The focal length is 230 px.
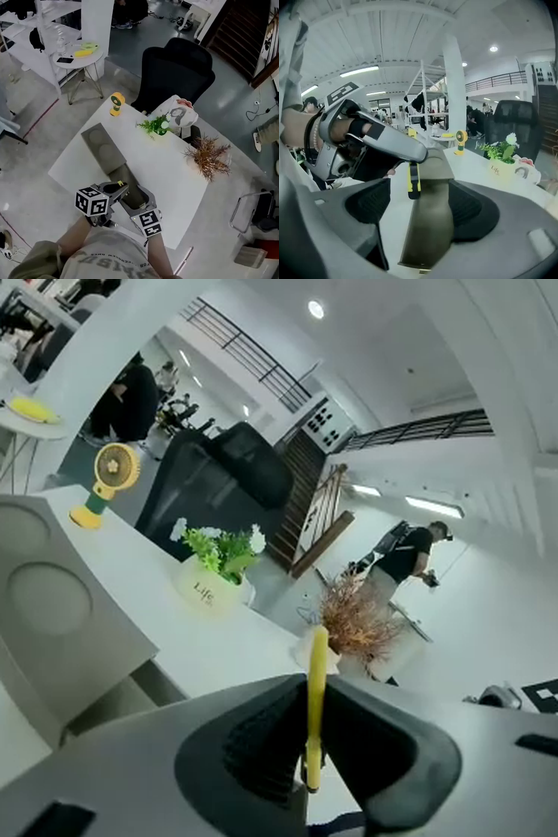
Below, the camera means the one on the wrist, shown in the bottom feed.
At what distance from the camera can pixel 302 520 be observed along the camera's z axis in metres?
4.255

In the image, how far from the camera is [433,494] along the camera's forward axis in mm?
3090

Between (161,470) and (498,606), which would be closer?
(161,470)

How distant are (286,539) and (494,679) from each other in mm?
3420

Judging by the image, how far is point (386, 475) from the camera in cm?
392.1

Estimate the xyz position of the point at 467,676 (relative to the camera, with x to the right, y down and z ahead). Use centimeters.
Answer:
(194.4, 128.3, 173.0)

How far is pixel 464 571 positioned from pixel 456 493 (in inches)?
44.76

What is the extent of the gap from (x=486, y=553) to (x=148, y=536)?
347.0 centimetres

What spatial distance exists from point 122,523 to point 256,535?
0.296m

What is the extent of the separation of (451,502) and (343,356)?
529.9 cm

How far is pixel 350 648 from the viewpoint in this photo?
455mm

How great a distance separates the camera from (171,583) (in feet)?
1.397

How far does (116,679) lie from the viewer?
15.0 centimetres

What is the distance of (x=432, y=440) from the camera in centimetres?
251.3

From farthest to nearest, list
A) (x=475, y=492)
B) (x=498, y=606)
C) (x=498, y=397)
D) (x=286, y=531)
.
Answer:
(x=286, y=531) → (x=475, y=492) → (x=498, y=606) → (x=498, y=397)

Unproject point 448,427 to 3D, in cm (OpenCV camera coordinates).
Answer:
(246.3, -200.9, 253.6)

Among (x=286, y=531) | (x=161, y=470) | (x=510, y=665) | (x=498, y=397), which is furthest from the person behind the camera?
(x=286, y=531)

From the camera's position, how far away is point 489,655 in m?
1.662

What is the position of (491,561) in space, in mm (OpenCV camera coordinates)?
(2671, 29, 2138)

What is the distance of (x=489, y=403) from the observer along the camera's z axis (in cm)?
103.6

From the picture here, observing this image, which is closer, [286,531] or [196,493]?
[196,493]

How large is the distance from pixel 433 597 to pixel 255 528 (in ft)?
10.052
